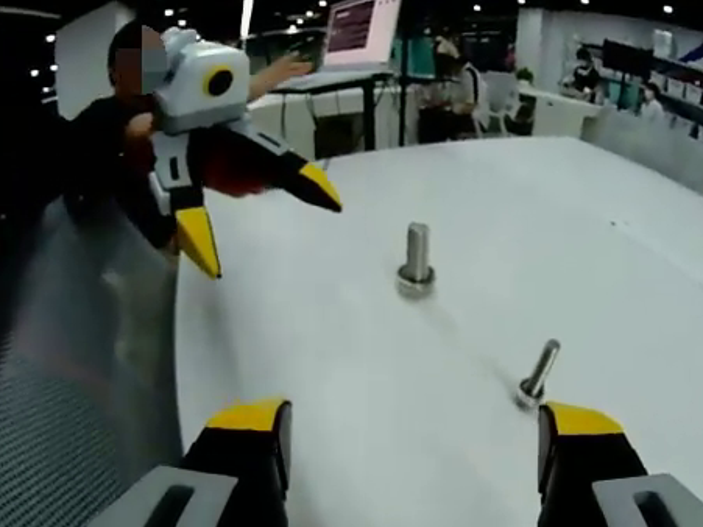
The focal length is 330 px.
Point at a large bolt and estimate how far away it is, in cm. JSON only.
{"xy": [415, 278], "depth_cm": 29.4}
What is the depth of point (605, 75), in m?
2.82
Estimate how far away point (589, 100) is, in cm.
309.9
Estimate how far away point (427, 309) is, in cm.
28.9
